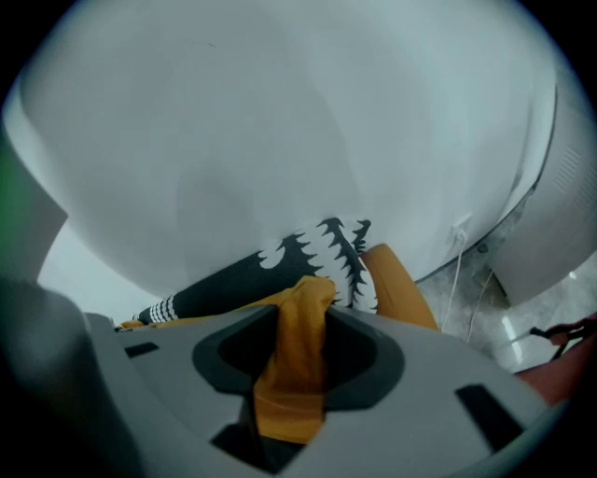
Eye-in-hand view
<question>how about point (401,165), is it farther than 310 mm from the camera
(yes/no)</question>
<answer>No.</answer>
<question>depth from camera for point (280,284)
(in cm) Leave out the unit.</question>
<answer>19.4</answer>
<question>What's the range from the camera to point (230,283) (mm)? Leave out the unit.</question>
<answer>224</answer>
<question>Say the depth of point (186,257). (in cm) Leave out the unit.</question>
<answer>22.6</answer>
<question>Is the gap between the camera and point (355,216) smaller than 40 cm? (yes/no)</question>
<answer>Yes.</answer>
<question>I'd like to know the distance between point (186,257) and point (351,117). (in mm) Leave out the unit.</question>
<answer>333</answer>
